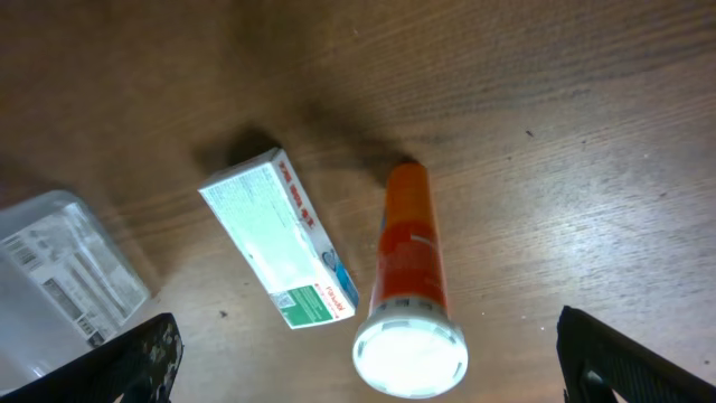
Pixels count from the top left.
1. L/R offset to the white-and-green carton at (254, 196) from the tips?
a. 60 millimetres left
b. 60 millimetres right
a.
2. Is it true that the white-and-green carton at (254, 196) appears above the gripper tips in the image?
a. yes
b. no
a.
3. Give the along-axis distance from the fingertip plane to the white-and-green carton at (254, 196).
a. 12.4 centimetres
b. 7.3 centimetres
a.
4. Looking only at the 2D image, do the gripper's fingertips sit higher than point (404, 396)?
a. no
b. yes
b.
